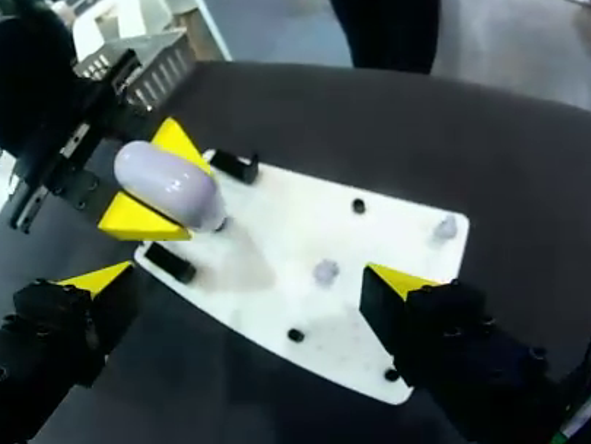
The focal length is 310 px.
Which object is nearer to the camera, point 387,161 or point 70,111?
point 70,111

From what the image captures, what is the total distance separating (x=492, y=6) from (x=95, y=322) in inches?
91.96

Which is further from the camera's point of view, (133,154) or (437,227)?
(437,227)

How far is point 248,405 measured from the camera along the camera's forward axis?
0.219 metres

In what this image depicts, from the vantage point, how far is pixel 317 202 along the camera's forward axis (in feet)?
0.940

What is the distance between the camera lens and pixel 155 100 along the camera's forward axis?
17.22 inches

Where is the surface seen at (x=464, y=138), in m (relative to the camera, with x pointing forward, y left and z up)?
(0.275, -0.175, 0.076)

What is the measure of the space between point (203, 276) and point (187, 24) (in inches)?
88.57

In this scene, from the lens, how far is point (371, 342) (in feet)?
0.711

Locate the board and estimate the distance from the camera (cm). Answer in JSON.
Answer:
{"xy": [384, 243], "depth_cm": 25.0}

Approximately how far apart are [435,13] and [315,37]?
1.219 m

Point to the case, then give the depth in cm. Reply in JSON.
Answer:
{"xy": [170, 187], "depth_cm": 11.5}

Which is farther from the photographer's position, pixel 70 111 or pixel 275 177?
pixel 275 177

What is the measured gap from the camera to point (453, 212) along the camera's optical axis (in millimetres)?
247

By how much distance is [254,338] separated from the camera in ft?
0.795

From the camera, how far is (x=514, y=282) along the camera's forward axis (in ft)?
0.666

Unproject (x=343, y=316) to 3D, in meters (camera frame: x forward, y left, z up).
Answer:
(0.232, -0.038, -0.074)

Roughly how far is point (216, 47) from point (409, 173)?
221.3cm

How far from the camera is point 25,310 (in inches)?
2.15
